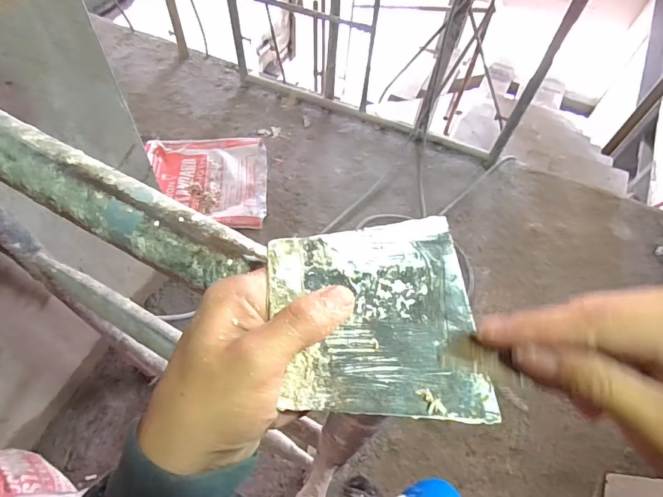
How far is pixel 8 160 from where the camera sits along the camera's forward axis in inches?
11.13

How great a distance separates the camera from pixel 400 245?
23.2 cm

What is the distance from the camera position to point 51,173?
27.5 centimetres

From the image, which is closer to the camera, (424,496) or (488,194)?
(424,496)

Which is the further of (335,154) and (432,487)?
(335,154)

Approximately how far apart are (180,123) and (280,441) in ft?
4.797

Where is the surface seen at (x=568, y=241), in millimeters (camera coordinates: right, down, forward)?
(899, -28, 1709)

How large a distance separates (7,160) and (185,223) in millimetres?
144

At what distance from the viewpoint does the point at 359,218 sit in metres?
1.713

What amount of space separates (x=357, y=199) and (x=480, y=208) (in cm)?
50.5

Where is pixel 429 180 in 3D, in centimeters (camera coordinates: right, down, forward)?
(42.9, -30.0, 192.7)

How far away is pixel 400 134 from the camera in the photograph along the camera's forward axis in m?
1.921

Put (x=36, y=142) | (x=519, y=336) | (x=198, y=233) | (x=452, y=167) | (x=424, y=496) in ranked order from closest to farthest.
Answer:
1. (x=519, y=336)
2. (x=198, y=233)
3. (x=36, y=142)
4. (x=424, y=496)
5. (x=452, y=167)

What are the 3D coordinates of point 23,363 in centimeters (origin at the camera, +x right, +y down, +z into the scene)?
(-76.9, 28.8, 102.0)

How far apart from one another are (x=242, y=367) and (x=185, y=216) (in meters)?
0.125

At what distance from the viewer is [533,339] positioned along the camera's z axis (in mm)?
183

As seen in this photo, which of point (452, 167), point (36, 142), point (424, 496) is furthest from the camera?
point (452, 167)

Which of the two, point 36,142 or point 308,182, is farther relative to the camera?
point 308,182

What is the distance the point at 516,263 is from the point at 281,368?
1.642 m

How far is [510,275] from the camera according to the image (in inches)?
65.73

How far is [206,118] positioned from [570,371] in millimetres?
1967

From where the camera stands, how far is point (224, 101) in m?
2.014

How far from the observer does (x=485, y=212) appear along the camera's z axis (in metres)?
1.779
